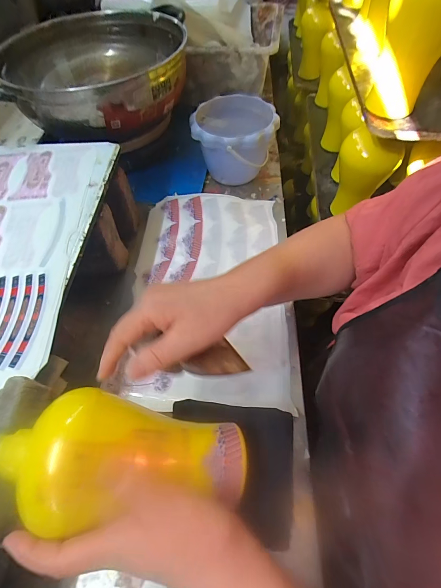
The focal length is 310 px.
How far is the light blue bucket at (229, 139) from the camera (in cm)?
60.4
